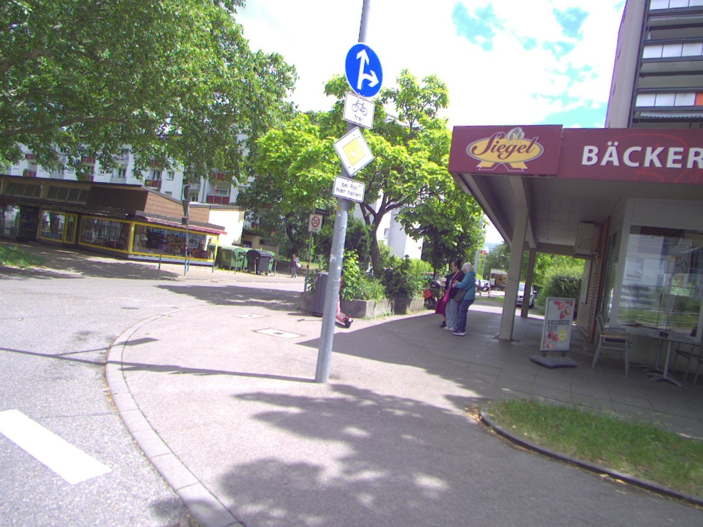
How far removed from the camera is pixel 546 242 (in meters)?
17.3

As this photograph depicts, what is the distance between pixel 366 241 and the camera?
11561mm

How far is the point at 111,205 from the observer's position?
2555 centimetres

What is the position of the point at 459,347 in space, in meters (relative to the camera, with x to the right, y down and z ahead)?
(2.12, 1.58, 8.42)

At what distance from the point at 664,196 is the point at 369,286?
6.63 meters

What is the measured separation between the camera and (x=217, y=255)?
2758 cm

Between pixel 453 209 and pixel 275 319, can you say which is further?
pixel 453 209

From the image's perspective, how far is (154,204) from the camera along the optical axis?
81.1 ft

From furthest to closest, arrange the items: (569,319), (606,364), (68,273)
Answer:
(68,273), (606,364), (569,319)

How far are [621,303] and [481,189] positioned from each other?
3639 millimetres

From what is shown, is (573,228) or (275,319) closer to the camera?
(275,319)

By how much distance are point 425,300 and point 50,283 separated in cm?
1168

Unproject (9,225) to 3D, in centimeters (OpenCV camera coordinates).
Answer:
(-2178, -233, 2826)

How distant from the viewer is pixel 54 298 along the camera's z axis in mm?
9914

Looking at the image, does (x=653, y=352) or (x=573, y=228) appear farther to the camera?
(x=573, y=228)

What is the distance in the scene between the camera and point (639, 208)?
8545 mm

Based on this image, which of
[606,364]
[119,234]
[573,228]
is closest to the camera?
[606,364]

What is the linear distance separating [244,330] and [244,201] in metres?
26.0

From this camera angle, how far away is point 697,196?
792cm

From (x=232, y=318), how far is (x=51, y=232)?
24.4m

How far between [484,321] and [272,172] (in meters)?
8.12

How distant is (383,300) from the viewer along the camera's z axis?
38.7 ft

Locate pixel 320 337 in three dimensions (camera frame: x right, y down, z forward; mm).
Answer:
(-573, 1354, 8231)
